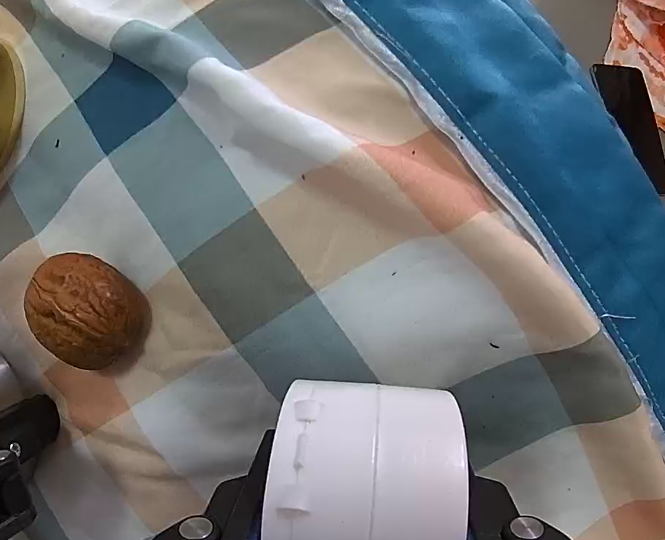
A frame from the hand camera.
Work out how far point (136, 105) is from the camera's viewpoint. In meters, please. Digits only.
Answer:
0.129
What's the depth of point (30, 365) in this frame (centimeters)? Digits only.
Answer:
13.6
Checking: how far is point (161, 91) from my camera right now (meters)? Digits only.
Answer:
0.127
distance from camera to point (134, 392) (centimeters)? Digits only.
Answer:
13.2
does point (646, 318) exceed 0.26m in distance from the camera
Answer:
No.
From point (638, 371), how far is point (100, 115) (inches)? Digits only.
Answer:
7.6
